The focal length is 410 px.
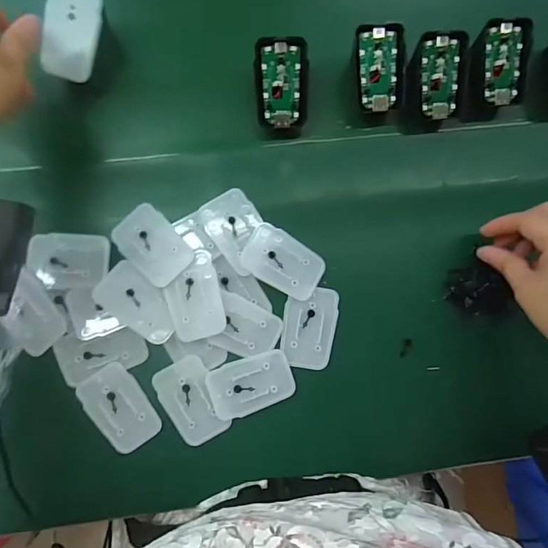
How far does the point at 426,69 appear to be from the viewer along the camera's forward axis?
35.2 cm

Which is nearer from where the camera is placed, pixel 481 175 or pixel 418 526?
pixel 418 526

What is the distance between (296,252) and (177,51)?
558 millimetres

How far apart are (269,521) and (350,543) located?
0.042 meters

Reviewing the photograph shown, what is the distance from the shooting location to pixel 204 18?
706 millimetres

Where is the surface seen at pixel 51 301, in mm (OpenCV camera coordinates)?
(-182, 23, 333)

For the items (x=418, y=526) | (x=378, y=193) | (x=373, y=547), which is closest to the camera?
(x=373, y=547)

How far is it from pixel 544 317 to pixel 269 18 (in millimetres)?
665

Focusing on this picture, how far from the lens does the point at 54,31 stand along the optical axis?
0.328m

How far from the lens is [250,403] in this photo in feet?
1.111

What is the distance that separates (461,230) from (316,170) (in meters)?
0.166

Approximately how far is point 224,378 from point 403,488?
0.613 ft

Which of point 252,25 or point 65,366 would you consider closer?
point 65,366

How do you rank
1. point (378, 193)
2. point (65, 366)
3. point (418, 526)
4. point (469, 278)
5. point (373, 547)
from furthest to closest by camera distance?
point (378, 193) > point (469, 278) > point (65, 366) > point (418, 526) > point (373, 547)

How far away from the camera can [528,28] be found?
347mm

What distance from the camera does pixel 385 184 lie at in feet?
1.408

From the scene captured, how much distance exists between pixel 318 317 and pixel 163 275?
13.5 centimetres

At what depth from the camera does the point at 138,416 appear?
333 millimetres

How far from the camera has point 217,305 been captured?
0.331 m

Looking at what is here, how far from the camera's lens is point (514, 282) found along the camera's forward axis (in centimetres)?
31.3

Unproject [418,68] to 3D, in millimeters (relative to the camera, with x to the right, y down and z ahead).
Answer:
(124, -176, 353)

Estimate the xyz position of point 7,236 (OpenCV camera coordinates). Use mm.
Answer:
(-156, -22, 238)

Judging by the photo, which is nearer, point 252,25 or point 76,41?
point 76,41
